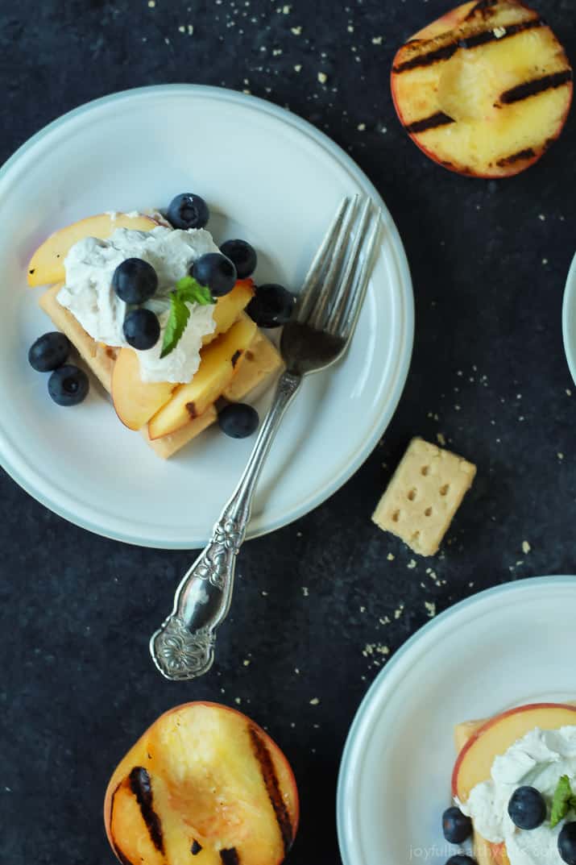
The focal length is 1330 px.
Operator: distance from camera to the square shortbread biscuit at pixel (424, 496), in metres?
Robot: 0.479 m.
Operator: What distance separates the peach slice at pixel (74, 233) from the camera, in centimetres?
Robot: 45.6 cm.
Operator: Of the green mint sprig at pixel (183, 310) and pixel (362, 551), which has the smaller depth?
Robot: The green mint sprig at pixel (183, 310).
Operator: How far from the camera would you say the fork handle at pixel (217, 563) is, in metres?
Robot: 0.464 m.
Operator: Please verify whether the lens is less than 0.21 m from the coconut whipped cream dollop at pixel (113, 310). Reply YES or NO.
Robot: NO.
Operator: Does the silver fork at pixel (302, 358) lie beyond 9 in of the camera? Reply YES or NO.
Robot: YES.
